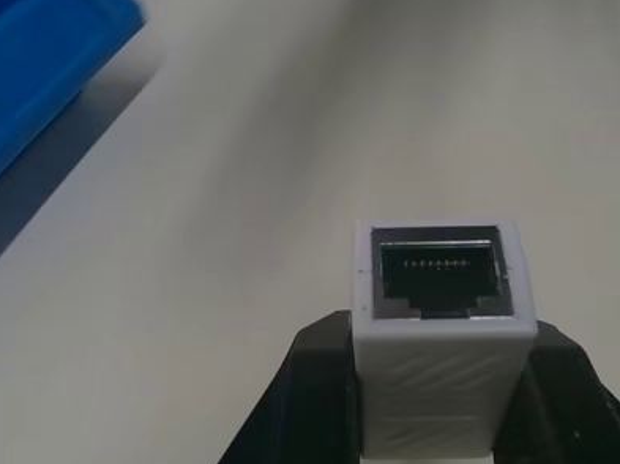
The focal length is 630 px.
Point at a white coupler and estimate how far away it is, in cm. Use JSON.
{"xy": [444, 329], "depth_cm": 7.2}
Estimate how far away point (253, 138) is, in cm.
20.9
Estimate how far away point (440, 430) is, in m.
0.086
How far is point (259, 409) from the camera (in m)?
0.070
